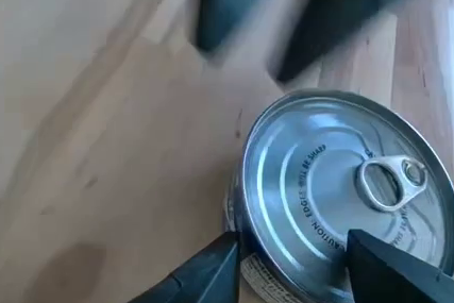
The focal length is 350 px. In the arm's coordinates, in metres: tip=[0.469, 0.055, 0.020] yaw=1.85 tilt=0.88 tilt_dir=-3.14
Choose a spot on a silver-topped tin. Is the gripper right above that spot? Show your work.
Silver-topped tin: pixel (350, 211)
Going straight down, the gripper lands at: (299, 244)
Gap right in the image ≈ 0.015 m
Gap up in the image ≈ 0.010 m
Image right, in the arm's axes = (cos(yaw), sin(yaw)) = (cos(1.85), sin(1.85)) = (-0.276, 0.961)
Image up, in the arm's axes = (-sin(yaw), cos(yaw)) = (-0.961, -0.276)
Move = gap right × image right + gap up × image up = 0.015 × (-0.276, 0.961) + 0.010 × (-0.961, -0.276) = (-0.014, 0.012) m
Goal = tip + move = (0.469, 0.055) + (-0.014, 0.012) = (0.455, 0.067) m
Distance to move = √((-0.014)² + 0.012²) = 0.018 m
Lined up (within 0.02 m)? 0.018 < 0.02, so yes
